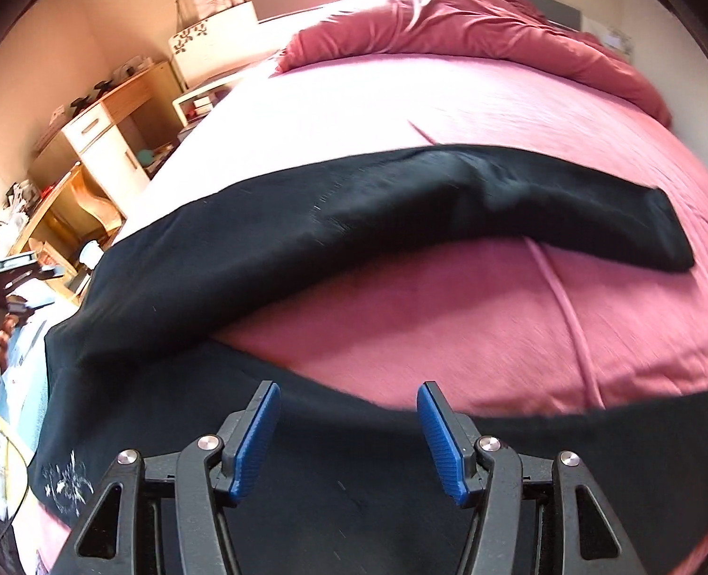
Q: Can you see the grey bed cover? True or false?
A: false
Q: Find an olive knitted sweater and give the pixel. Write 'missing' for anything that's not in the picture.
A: missing
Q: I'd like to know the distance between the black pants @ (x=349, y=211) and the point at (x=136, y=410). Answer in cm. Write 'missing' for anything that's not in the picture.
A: Around 22.3 cm, point to point.
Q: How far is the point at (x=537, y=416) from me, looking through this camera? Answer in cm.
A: 13.4 cm, roughly.
